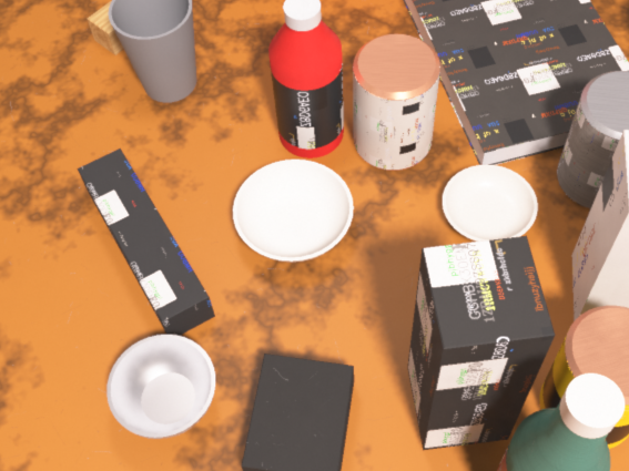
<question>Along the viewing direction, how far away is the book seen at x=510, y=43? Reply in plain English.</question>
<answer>Relative to the camera, the book seen at x=510, y=43 sits at a depth of 34.4 inches.</answer>
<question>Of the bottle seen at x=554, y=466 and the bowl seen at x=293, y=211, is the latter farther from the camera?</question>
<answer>Yes.</answer>
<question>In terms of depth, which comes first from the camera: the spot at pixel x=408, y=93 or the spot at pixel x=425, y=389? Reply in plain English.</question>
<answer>The spot at pixel x=408, y=93 and the spot at pixel x=425, y=389 differ in depth, and the closer of them is the spot at pixel x=425, y=389.</answer>
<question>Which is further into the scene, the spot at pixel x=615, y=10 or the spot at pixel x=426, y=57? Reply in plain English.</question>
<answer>Depth comparison of the spot at pixel x=615, y=10 and the spot at pixel x=426, y=57: the farther is the spot at pixel x=615, y=10.</answer>
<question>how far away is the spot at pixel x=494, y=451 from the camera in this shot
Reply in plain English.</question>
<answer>The distance from the camera to the spot at pixel x=494, y=451 is 27.3 inches.</answer>
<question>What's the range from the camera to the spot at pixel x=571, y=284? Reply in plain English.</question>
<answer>From the lens, the spot at pixel x=571, y=284 is about 30.1 inches away.</answer>
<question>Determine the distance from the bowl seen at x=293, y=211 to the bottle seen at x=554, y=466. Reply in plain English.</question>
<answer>Measured in 3D, the distance from the bowl seen at x=293, y=211 to the bottle seen at x=554, y=466 is 14.4 inches.</answer>
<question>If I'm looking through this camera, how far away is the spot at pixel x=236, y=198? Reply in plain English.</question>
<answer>The spot at pixel x=236, y=198 is at a depth of 31.0 inches.</answer>
